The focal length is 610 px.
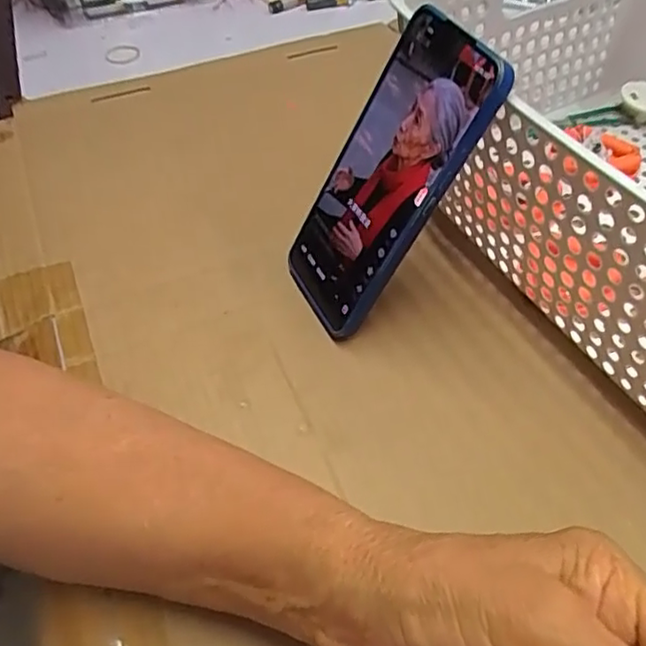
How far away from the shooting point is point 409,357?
0.34 m

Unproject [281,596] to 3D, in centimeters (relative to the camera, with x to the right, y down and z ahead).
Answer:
(-1.4, 9.7, 21.2)

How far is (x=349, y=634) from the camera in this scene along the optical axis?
19.7 centimetres

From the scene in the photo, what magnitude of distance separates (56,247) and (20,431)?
0.20 m

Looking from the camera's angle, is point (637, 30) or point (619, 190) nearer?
point (619, 190)

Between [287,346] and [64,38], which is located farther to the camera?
[64,38]

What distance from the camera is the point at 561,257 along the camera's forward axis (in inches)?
11.85

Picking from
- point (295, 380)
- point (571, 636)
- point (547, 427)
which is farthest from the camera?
point (295, 380)

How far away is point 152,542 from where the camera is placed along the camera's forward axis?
0.23 metres

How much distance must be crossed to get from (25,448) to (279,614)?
0.397 ft

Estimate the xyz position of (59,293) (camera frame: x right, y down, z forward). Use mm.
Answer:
(-158, -17, 389)

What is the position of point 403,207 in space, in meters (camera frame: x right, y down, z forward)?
(0.041, -0.058, 0.308)

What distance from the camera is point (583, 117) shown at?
480 millimetres

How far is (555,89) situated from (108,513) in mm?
438

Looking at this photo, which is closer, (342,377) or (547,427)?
(547,427)

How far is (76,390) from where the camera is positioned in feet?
0.91

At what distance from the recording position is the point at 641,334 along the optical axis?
10.83 inches

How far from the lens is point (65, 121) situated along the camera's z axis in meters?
0.53

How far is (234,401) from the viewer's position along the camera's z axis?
33.2 centimetres

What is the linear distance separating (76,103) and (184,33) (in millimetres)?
184

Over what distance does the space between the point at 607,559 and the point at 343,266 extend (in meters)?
0.21

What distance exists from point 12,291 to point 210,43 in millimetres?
403

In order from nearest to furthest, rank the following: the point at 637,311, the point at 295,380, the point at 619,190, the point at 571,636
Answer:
the point at 571,636 < the point at 619,190 < the point at 637,311 < the point at 295,380
